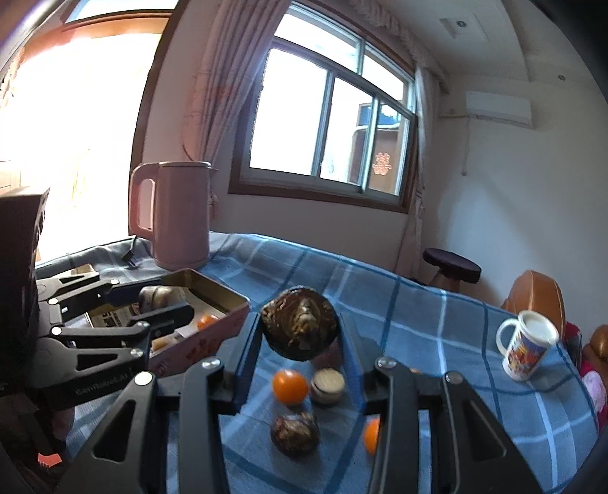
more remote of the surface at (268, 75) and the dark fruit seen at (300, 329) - The surface at (268, 75)
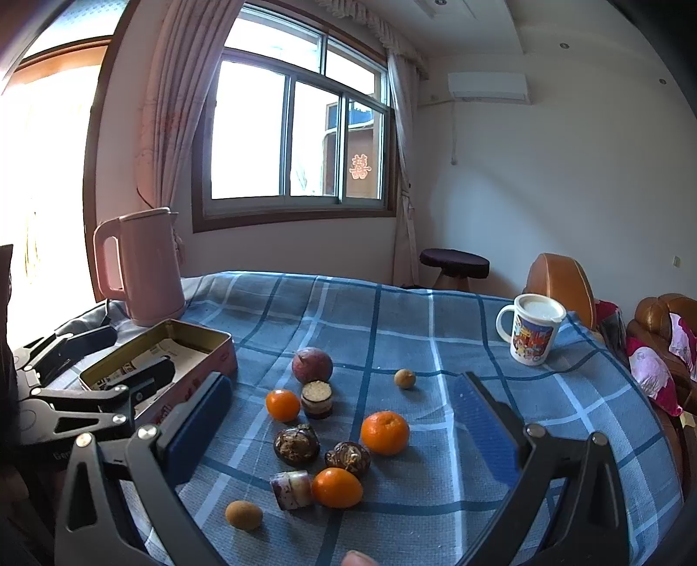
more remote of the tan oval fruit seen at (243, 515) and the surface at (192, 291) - The surface at (192, 291)
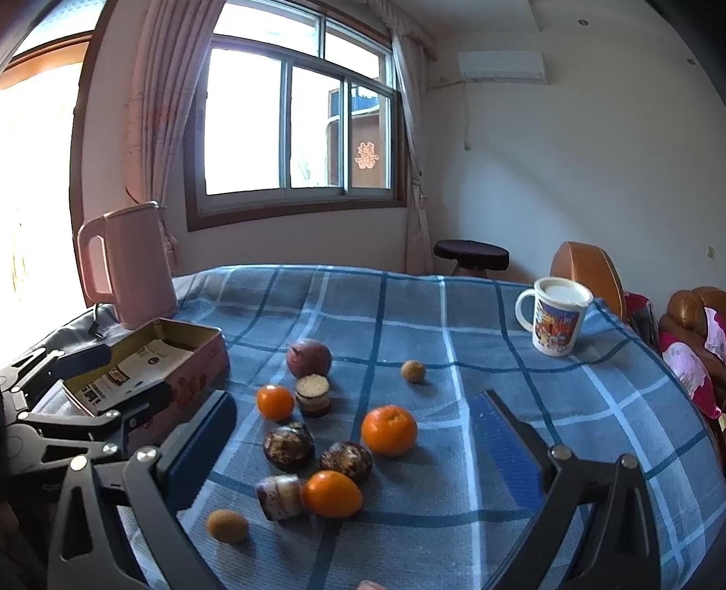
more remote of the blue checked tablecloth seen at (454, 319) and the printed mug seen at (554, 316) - The blue checked tablecloth
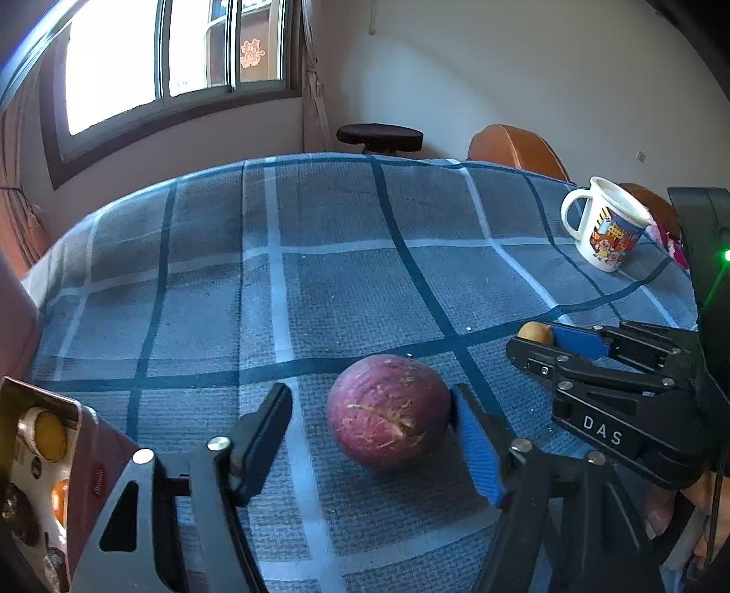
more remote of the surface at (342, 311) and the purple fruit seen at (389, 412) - The surface at (342, 311)
